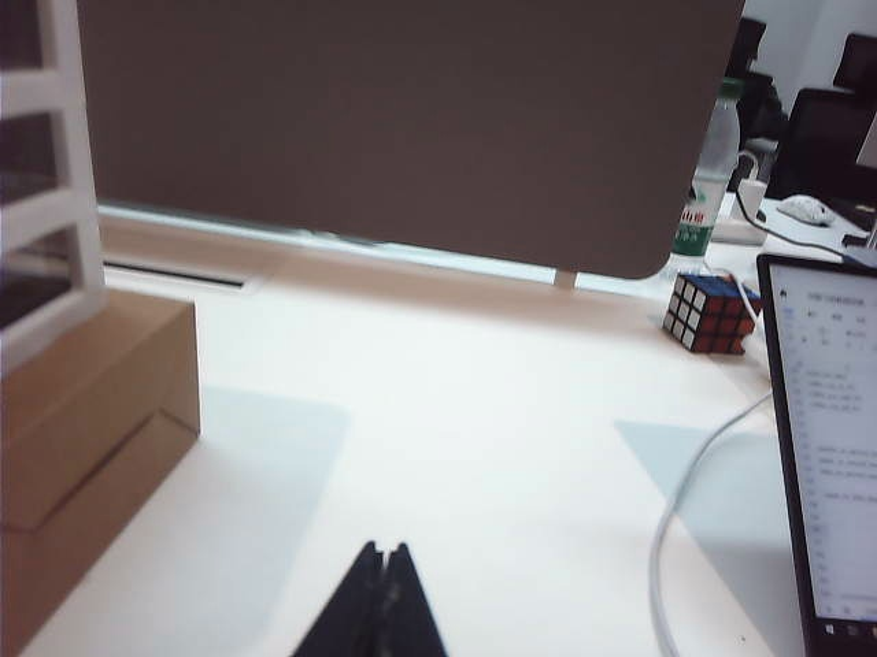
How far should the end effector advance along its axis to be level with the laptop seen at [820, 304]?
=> Along the tool axis, the laptop seen at [820, 304] sits beyond the tool tip by 24.4 centimeters.
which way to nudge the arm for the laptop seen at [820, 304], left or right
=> Aligning the TCP with the laptop seen at [820, 304] requires a shift to the right.
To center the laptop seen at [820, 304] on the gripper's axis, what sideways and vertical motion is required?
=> In the end effector's frame, pointing the fingers straight at the laptop seen at [820, 304] calls for a shift of 21.1 centimeters to the right and 8.9 centimeters down.
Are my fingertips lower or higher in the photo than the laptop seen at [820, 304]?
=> In the photo, the fingertips appear lower than the laptop seen at [820, 304].
